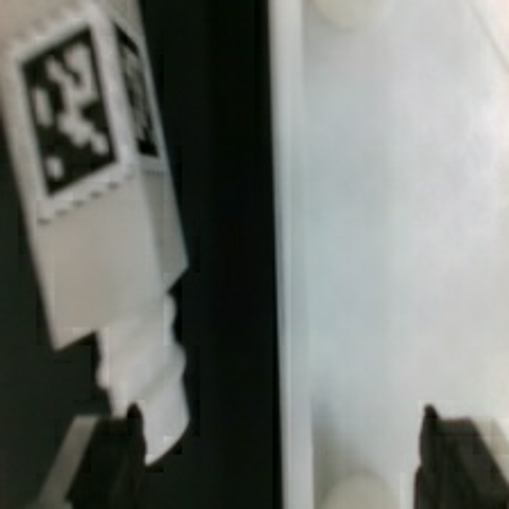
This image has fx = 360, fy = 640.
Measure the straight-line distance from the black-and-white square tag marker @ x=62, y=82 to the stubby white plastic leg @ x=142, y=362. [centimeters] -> They're about 4.6 cm apart.
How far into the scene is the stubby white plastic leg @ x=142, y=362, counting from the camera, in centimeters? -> Somewhere near 10.3 cm.
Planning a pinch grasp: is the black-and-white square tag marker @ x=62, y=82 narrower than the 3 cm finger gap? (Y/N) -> Y
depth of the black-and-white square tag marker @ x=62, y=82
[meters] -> I'd estimate 0.090 m.
